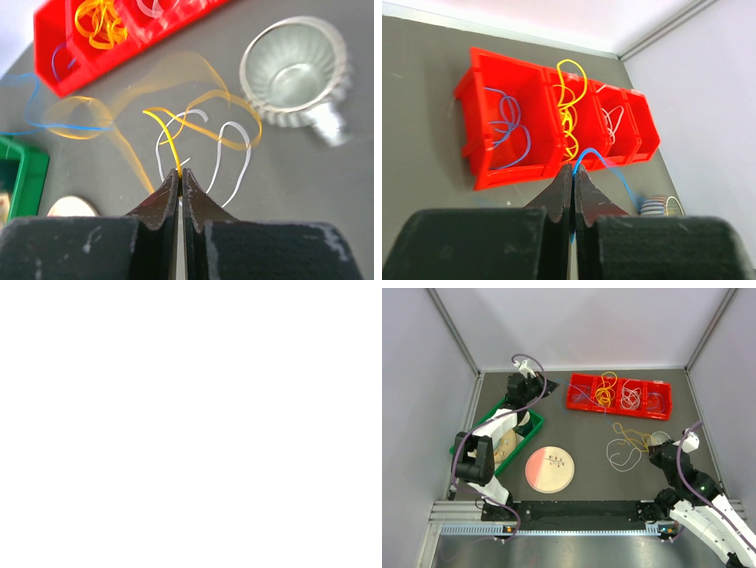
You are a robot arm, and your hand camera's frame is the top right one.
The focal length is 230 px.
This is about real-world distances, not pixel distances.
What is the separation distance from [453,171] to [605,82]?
49.6 cm

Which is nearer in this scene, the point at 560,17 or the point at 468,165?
the point at 468,165

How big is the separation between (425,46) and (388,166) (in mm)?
187

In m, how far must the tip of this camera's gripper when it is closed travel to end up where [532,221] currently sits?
0.12

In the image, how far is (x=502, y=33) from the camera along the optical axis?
459mm

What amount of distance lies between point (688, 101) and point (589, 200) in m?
0.75

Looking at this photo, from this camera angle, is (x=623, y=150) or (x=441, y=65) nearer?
(x=441, y=65)

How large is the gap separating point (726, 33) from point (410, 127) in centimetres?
78.6

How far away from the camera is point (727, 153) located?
2.239 ft

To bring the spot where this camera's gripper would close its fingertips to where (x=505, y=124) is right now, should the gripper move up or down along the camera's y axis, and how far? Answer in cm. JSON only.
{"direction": "up", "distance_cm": 4.5}

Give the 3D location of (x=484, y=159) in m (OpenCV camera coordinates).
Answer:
(-0.103, 0.023, 0.268)

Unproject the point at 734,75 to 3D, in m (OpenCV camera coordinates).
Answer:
(0.462, -0.185, 0.643)

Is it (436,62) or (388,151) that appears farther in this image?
(436,62)

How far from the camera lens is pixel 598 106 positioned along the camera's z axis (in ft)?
1.48

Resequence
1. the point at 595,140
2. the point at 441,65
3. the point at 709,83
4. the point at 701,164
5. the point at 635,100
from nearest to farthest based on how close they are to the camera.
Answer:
1. the point at 441,65
2. the point at 595,140
3. the point at 635,100
4. the point at 709,83
5. the point at 701,164

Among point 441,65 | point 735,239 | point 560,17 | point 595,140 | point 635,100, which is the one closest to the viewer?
point 735,239

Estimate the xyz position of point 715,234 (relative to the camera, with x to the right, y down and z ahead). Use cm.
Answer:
(2.0, 1.3, 3.1)

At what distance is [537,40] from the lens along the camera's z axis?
0.53 meters

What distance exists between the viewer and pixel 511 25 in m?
0.47

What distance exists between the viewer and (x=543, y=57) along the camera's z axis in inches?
20.28

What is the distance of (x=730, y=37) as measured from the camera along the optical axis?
635mm

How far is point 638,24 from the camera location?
0.68 m

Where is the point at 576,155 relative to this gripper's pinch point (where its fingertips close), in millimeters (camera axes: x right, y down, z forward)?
(8, 11, 312)

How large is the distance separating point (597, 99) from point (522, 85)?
150 mm

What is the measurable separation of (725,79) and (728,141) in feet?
0.60

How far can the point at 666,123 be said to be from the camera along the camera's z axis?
0.78m

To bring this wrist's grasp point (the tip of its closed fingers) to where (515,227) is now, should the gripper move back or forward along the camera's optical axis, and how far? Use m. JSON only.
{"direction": "back", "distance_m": 0.117}
